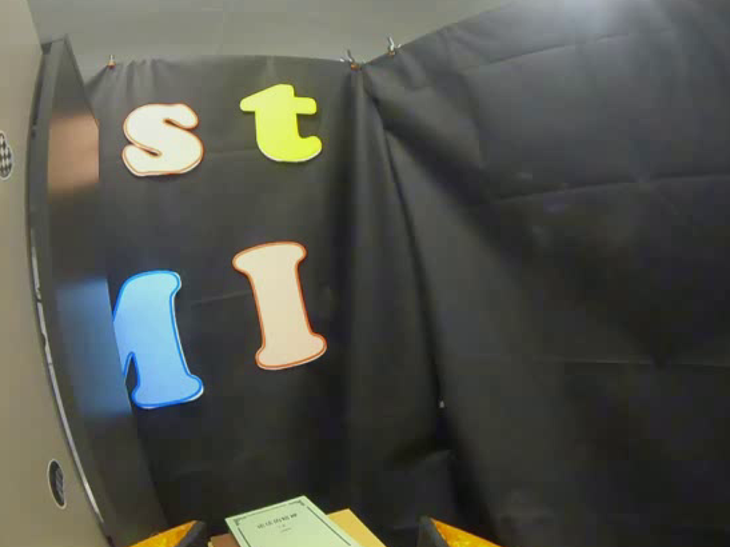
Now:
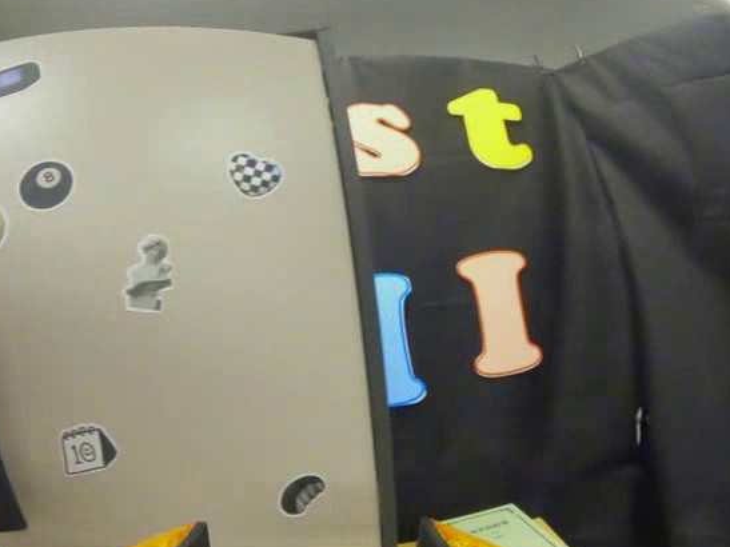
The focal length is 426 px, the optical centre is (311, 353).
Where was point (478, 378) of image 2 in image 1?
[259, 371]
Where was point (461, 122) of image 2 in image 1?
[251, 117]
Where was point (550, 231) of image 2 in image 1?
[336, 220]
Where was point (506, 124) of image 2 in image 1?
[298, 118]
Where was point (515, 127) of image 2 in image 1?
[308, 120]
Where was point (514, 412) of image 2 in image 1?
[300, 404]
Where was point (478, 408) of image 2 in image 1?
[259, 402]
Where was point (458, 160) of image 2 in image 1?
[242, 155]
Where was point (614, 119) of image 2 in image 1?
[414, 106]
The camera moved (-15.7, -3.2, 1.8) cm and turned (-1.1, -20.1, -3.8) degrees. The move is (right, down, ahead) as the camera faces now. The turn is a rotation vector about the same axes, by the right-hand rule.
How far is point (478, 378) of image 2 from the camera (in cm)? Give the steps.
Same point in image 1: (259, 371)
Lens distortion: too large to triangulate
Estimated depth ~ 86.7 cm
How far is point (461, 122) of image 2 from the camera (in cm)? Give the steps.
Same point in image 1: (251, 117)
Lens distortion: too large to triangulate
Estimated depth ~ 86.9 cm
